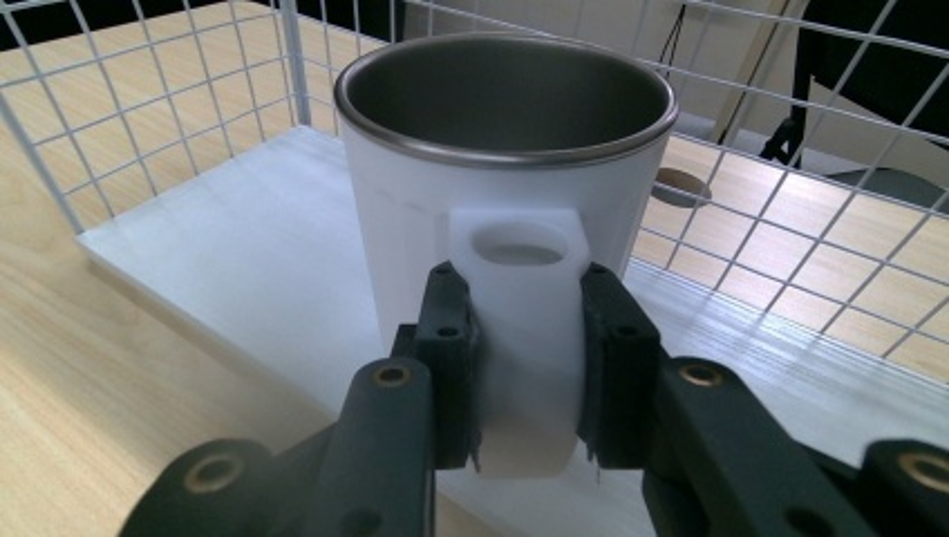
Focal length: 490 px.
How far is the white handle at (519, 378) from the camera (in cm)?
8.9
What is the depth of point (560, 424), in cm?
8.2
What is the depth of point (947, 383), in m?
0.229
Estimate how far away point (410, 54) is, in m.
0.165
